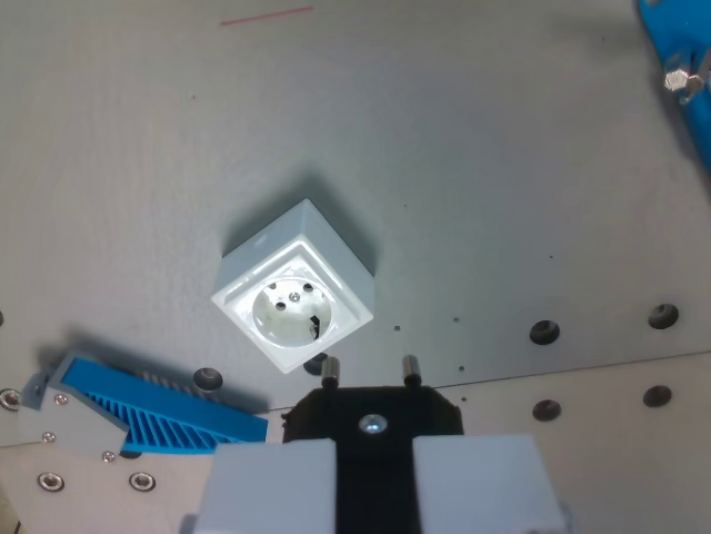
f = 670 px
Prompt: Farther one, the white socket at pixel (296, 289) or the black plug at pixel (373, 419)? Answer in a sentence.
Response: From the camera's viewpoint, the farther of the white socket at pixel (296, 289) and the black plug at pixel (373, 419) is the white socket.

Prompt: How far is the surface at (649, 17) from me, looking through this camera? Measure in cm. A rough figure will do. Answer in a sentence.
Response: Relative to the camera, the surface at (649, 17) sits at a depth of 32 centimetres.

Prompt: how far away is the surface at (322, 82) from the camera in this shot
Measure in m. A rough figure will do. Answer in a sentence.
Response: The surface at (322, 82) appears at a camera distance of 0.34 metres.

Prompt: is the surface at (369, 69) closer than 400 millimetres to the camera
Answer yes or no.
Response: yes

